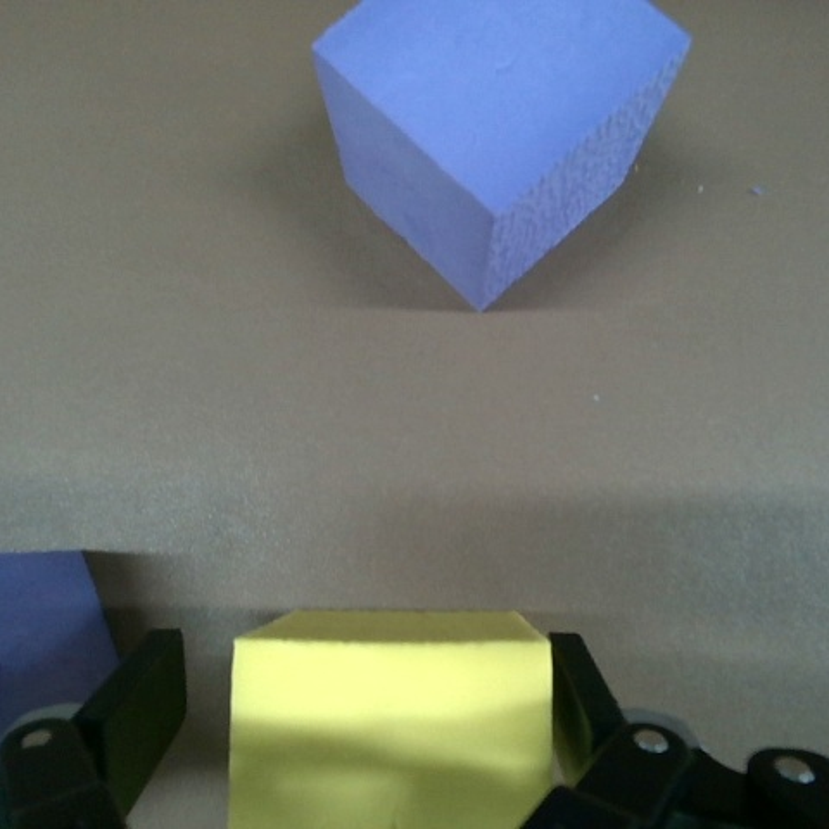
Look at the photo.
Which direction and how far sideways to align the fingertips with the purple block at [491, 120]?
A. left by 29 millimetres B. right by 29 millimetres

B

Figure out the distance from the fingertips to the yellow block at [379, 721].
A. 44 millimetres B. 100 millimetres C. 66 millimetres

A

